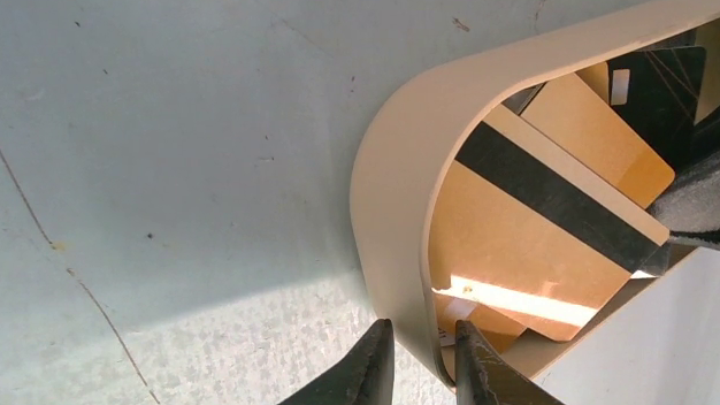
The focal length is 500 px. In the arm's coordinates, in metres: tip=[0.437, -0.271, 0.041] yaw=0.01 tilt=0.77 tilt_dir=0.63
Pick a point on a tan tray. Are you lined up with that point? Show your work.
Tan tray: at (423, 123)
Spot straight below the gripper: (372, 293)
Offset right in the image ≈ 0.000 m
Offset up in the image ≈ 0.061 m
Image right, in the arm's axes = (cos(yaw), sin(yaw)) = (cos(0.01), sin(0.01)) = (1.000, 0.010)
Image up, in the arm's axes = (-sin(yaw), cos(yaw)) = (-0.010, 1.000)
Move = offset right × image right + offset up × image up = 0.000 × (1.000, 0.010) + 0.061 × (-0.010, 1.000) = (-0.001, 0.061) m
Target = tip + move = (0.437, -0.271) + (-0.001, 0.061) = (0.436, -0.210) m
Length of the move = √((-0.001)² + 0.061²) = 0.061 m
Lined up (within 0.02 m)? 0.061 ≥ 0.02, so no
